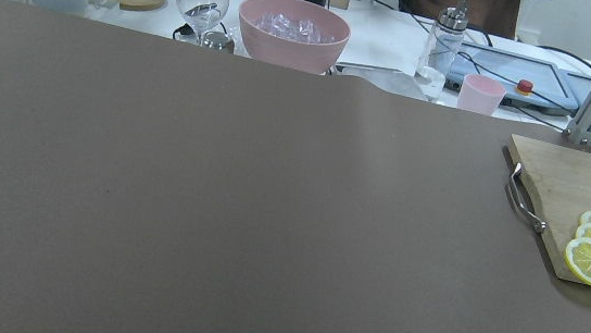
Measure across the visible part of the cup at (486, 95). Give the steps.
Physical size ≈ 6.9 cm
Endpoints: (461, 89), (501, 99)
Size in pixels = √((501 - 461)² + (99 - 89)²) = 41 px
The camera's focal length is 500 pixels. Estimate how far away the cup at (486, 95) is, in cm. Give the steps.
Depth = focal length × physical size / size in pixels = 500 × 6.9 / 41 = 84.1 cm
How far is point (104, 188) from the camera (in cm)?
44.5
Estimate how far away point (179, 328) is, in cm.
35.6
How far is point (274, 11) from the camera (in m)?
0.92
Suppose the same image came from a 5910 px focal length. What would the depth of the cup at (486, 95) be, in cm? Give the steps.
Depth = focal length × physical size / size in pixels = 5910 × 6.9 / 41 = 994.6 cm
